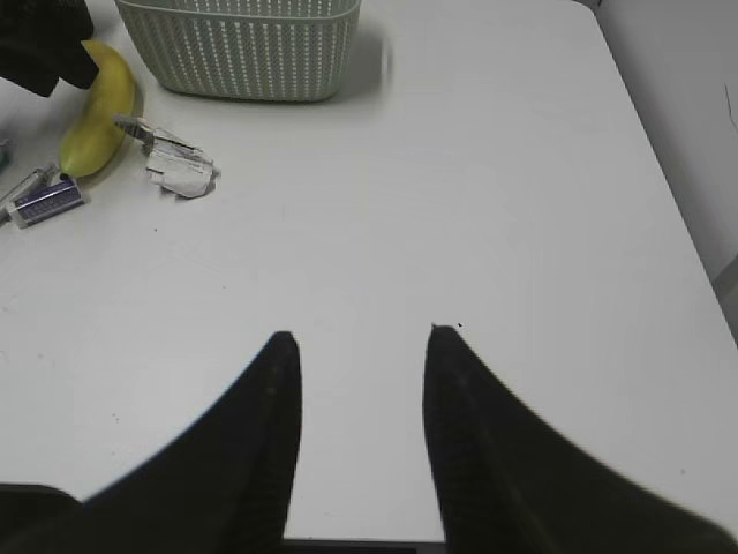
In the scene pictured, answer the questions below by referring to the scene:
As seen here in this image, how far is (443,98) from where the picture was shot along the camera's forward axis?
53.0 centimetres

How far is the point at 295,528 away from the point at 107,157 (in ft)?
1.040

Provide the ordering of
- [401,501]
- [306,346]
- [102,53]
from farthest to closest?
1. [102,53]
2. [306,346]
3. [401,501]

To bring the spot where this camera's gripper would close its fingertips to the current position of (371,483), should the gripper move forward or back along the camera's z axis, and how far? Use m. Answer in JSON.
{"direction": "forward", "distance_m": 0.196}

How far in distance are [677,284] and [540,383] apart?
139mm

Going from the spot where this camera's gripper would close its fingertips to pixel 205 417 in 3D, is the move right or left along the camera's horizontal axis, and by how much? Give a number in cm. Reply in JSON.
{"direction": "left", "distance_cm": 2.3}

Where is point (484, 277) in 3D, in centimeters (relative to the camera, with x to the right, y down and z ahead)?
(8.1, 1.6, 40.5)

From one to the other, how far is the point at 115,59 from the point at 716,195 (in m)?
0.523

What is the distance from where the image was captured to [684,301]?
0.401 metres

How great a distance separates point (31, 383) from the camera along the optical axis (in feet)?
1.132

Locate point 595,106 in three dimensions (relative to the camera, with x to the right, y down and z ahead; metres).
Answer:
(0.209, -0.139, 0.531)

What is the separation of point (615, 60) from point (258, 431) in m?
0.643

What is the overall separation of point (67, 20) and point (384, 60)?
30.4cm

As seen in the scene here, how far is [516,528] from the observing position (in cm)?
6.0

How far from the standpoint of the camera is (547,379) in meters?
0.360

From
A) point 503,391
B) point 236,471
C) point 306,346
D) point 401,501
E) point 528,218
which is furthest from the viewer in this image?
point 528,218

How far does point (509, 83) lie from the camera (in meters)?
0.547

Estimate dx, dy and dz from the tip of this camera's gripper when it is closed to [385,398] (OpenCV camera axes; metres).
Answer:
(0.010, 0.062, 0.226)

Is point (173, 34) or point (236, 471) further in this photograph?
point (173, 34)

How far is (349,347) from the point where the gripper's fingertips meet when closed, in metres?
0.248

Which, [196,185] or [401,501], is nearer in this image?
[401,501]

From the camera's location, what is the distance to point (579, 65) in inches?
22.49

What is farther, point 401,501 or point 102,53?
point 102,53

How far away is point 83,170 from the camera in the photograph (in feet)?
1.432

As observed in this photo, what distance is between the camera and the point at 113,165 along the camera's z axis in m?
0.461

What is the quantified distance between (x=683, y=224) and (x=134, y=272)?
414 mm

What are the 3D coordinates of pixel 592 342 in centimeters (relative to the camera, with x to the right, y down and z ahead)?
(14.7, 5.7, 37.7)
